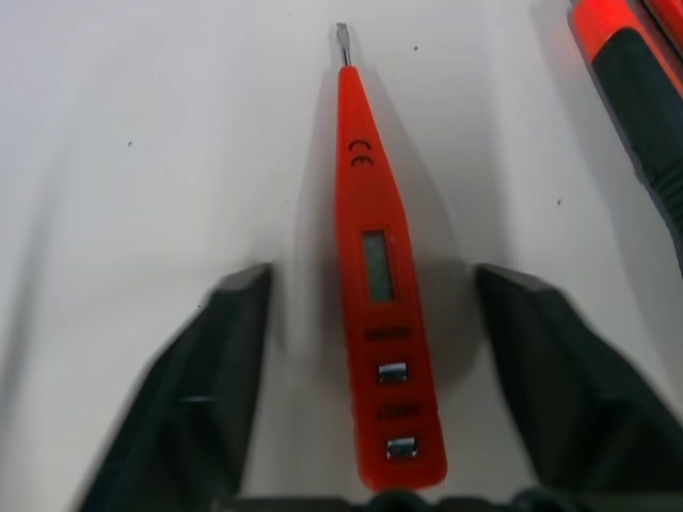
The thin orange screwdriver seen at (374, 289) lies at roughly nine centimetres from the camera.
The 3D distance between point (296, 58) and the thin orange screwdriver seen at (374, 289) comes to seven centimetres.
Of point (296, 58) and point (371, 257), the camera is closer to point (371, 257).
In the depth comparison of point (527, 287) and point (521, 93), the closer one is point (527, 287).
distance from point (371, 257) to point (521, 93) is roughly seven centimetres
